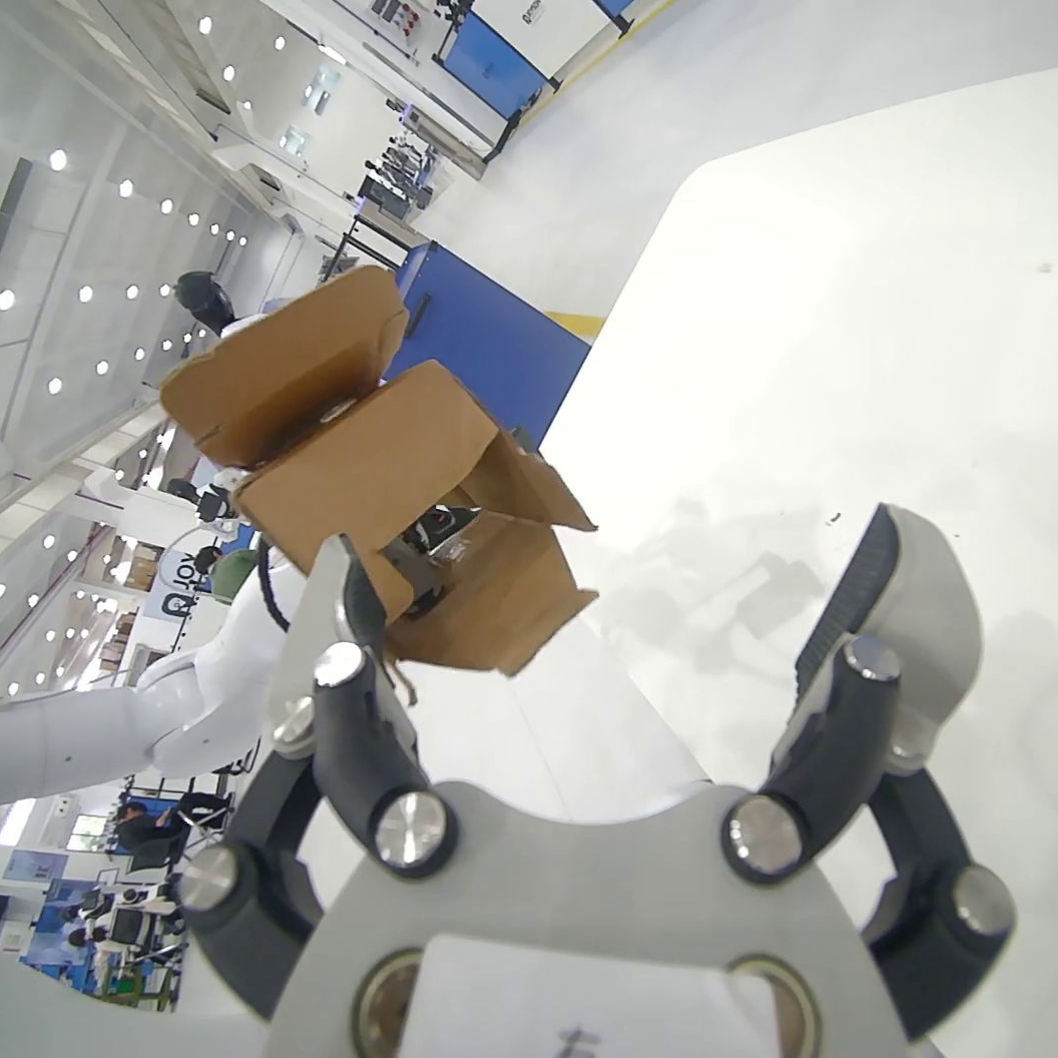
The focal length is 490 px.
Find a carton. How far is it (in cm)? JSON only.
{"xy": [290, 402], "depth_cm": 15.4}
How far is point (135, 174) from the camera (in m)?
4.645
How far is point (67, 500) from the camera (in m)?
4.576
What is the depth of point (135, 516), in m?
4.403
